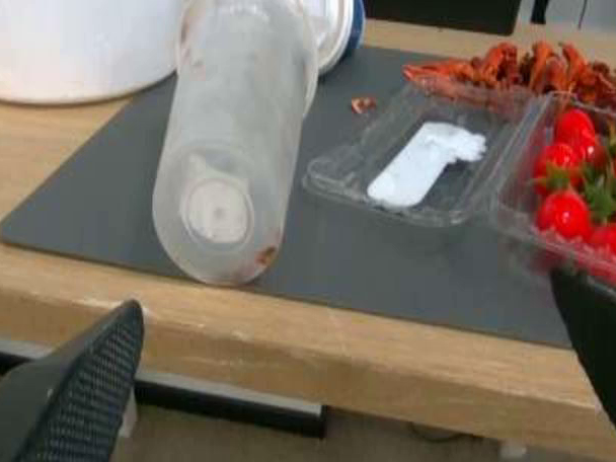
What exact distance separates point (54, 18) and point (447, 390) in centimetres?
32.0

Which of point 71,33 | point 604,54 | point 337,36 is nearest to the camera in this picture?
point 71,33

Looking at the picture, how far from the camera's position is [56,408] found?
80mm

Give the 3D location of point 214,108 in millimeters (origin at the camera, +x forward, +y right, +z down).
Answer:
(219, -41, -40)

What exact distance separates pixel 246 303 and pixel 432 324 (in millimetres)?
86

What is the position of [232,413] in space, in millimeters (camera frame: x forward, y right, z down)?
(1216, -188, 342)

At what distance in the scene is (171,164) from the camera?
0.21 meters

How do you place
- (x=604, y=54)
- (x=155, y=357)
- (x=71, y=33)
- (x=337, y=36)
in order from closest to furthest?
1. (x=155, y=357)
2. (x=71, y=33)
3. (x=337, y=36)
4. (x=604, y=54)

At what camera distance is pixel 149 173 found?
314mm

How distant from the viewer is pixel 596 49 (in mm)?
708

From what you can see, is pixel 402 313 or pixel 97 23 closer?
pixel 402 313

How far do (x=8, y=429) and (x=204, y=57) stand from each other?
196mm

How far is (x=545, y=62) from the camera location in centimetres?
44.3

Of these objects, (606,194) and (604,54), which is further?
(604,54)

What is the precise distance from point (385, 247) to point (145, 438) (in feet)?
3.45

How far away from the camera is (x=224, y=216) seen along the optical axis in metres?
0.22

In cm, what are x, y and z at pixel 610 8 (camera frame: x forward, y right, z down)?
(271.6, 163.6, -90.2)

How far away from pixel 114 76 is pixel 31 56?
0.191 feet

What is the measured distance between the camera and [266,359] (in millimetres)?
215

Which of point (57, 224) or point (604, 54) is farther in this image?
point (604, 54)

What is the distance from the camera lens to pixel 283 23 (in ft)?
0.95

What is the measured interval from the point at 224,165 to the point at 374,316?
85 millimetres

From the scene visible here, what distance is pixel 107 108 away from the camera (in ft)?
1.28
